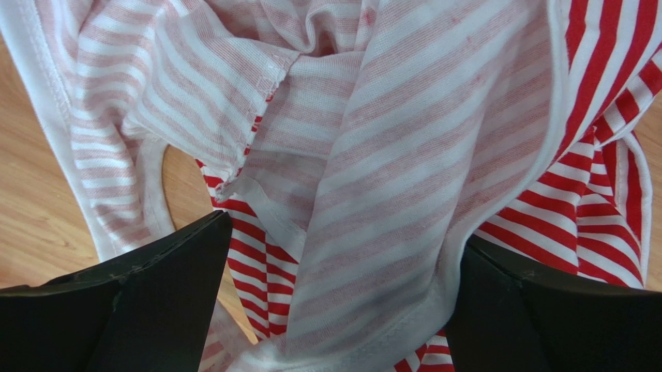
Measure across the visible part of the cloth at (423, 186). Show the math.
True size ≈ 26.4 cm
Opposite edges: (72, 186), (650, 186)
Size in pixels = 650 - 72 = 578 px
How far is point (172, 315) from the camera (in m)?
0.098
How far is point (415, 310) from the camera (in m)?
0.106
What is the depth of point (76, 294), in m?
0.063
